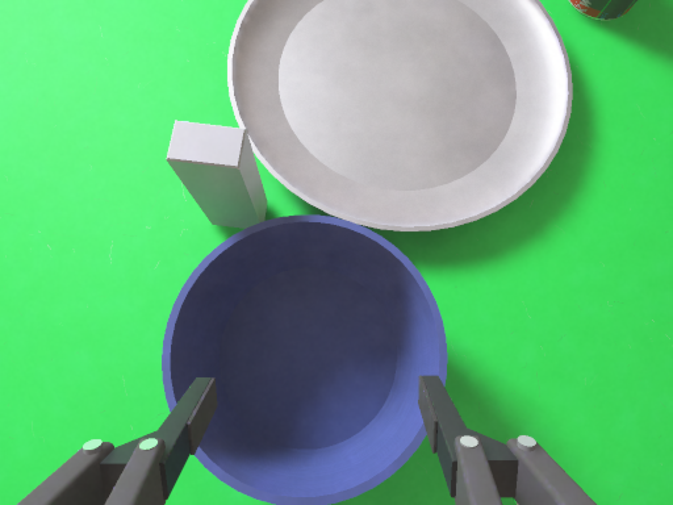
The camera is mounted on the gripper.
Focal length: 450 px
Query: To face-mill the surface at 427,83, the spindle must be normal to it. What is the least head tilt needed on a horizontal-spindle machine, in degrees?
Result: 90 degrees
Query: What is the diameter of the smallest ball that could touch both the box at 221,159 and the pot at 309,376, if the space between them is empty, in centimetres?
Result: 1.7 centimetres
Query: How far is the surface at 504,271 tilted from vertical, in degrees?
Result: 90 degrees
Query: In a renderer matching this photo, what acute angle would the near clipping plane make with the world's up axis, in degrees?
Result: 75 degrees
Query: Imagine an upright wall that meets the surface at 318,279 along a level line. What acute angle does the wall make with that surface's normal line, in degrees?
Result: 0 degrees
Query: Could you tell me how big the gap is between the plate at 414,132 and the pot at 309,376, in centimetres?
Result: 2.0 centimetres
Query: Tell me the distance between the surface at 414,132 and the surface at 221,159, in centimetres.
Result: 15.2 centimetres
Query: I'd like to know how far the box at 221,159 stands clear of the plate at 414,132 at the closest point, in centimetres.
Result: 1.1 centimetres
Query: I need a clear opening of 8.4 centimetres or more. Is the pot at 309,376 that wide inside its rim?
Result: yes
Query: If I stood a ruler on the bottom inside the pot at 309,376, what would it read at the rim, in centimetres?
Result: 5.8 centimetres
